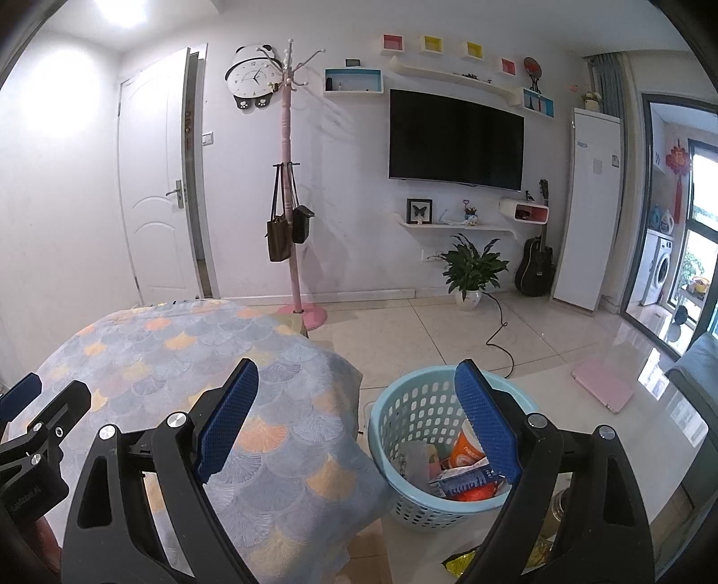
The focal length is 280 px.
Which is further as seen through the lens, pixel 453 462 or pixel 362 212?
pixel 362 212

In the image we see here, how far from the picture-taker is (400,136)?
1535 millimetres

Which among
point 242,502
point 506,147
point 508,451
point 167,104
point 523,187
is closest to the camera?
point 508,451

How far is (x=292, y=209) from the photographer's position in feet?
4.927

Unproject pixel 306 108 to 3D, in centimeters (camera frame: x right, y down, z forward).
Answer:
(-33.7, -116.7, 145.8)

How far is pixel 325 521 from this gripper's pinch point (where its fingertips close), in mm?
177

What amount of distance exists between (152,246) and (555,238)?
3338mm

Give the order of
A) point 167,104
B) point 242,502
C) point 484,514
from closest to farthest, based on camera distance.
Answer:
point 242,502 → point 484,514 → point 167,104

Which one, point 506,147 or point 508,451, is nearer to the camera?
point 508,451

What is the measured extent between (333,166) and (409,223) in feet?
2.061

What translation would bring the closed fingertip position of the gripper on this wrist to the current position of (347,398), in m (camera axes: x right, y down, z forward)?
(-0.017, 0.104, 0.220)

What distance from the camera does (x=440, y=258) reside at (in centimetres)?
197.6

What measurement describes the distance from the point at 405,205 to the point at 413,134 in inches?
19.16

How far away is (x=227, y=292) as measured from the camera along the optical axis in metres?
1.928

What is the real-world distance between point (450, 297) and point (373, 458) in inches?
75.40

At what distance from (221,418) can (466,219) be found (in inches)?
79.99

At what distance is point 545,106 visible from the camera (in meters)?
1.464

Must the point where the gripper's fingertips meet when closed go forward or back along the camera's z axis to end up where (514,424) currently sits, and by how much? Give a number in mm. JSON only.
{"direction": "back", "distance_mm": 61}

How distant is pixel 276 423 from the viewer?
26.3 cm

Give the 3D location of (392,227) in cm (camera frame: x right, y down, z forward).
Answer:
(22.9, -44.0, 185.2)

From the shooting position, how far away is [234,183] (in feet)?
5.254

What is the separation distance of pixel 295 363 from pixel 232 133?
5.738ft

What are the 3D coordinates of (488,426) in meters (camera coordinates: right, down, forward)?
(0.043, 0.045, 0.078)

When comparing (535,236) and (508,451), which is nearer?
(508,451)

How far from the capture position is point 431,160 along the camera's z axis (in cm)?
161.5

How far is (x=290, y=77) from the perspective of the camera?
1174 mm

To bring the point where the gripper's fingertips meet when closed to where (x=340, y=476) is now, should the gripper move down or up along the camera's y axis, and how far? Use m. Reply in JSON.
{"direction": "down", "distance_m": 0.140}
